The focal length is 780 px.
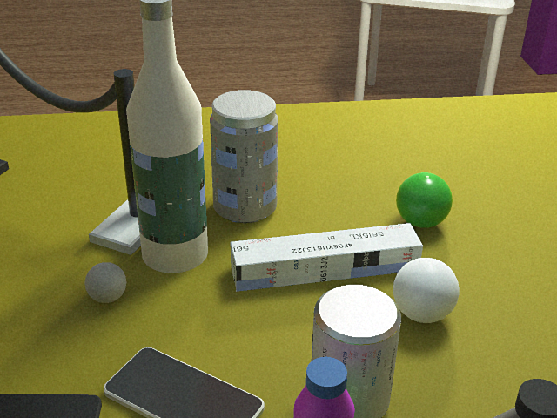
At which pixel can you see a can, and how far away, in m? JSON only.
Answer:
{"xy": [359, 342], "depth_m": 0.628}

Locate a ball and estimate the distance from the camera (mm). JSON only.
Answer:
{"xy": [105, 282], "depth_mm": 797}

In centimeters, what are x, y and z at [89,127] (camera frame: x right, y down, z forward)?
(-27.9, -12.0, 114.2)

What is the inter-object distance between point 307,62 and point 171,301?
2.208 metres

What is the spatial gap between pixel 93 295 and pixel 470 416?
1.285 feet

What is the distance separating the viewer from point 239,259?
2.723ft

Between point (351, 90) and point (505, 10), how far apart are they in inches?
28.06

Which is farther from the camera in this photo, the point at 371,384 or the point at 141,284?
the point at 141,284

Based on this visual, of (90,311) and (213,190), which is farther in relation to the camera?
(213,190)

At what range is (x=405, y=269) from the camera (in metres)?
0.787

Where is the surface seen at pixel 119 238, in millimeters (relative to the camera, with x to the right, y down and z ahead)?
(-183, 34, 894)

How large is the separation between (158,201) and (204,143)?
0.308 meters

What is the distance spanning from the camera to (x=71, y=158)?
1068 millimetres

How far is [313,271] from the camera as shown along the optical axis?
0.846m

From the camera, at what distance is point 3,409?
69.2 cm

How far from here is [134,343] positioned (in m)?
0.774

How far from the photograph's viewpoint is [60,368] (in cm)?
74.5

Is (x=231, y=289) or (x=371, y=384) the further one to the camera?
(x=231, y=289)

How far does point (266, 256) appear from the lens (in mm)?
834
